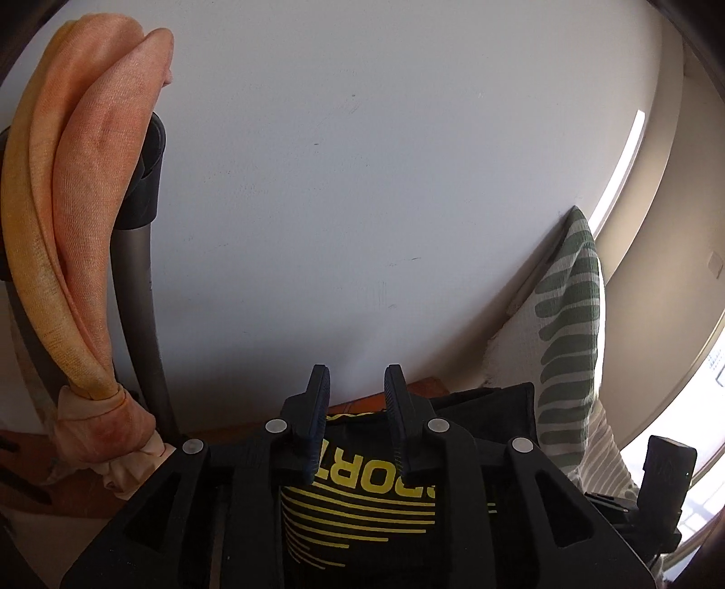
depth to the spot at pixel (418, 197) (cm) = 19.1
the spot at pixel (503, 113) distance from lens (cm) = 16.7
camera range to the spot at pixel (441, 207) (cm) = 21.1
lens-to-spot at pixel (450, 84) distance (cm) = 13.2
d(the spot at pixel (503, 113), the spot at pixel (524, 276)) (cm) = 32.0
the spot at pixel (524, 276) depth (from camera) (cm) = 41.7
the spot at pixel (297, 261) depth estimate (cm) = 18.0
